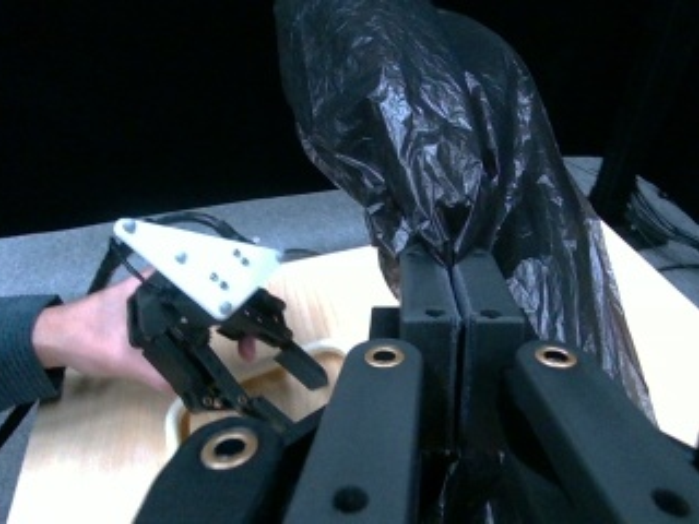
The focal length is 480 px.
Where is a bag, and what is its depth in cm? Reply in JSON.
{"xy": [446, 143], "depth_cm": 11.2}
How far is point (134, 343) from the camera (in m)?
0.29
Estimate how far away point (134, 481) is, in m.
0.34
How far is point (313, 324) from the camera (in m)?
0.45
